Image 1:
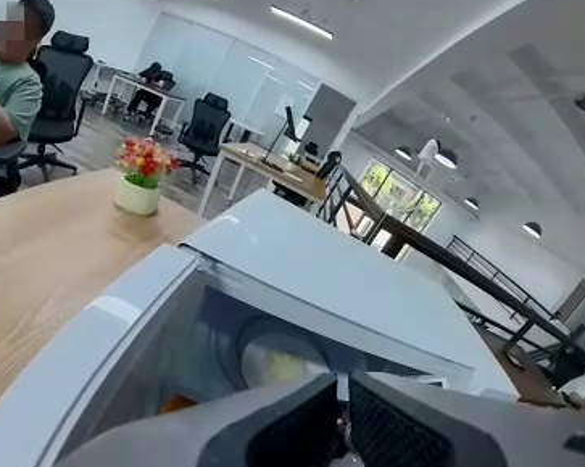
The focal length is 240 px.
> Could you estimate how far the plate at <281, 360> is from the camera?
The range from the camera to the plate at <281, 360> is 0.38 metres.
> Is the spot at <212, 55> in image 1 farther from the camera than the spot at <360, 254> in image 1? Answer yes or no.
yes
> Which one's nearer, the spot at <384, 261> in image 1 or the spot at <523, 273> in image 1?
The spot at <384, 261> in image 1 and the spot at <523, 273> in image 1 differ in depth, and the closer of them is the spot at <384, 261> in image 1.
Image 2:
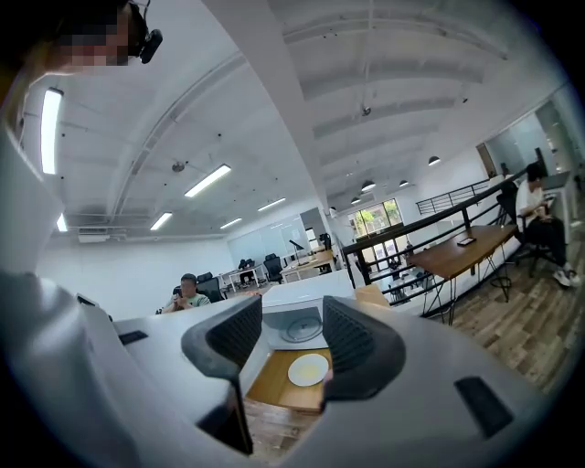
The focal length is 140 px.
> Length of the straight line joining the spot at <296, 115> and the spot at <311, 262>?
The real-world distance between the spot at <296, 115> and the spot at <311, 262> is approximately 2.17 metres.
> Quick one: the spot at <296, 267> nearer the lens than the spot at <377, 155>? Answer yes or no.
yes
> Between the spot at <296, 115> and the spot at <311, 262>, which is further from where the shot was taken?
Of the spot at <311, 262> and the spot at <296, 115>, the camera is farther from the spot at <311, 262>.
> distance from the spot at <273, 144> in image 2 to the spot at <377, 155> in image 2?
A string stretched from the spot at <273, 144> in image 2 to the spot at <377, 155> in image 2 would measure 3.53 metres.
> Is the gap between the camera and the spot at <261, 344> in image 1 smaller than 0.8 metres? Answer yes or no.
yes
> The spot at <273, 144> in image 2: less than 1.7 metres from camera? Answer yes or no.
no
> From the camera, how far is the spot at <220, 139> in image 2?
The range from the camera to the spot at <220, 139> in image 2 is 2.33 metres.
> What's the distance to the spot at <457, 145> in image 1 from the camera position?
Relative to the camera, the spot at <457, 145> in image 1 sits at a depth of 4.62 metres.
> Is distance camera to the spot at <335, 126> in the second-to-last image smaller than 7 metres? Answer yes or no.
yes
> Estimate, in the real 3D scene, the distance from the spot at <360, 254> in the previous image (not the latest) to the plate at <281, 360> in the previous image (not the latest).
Taking depth into account, the spot at <360, 254> in the previous image (not the latest) and the plate at <281, 360> in the previous image (not the latest) are 0.22 metres apart.
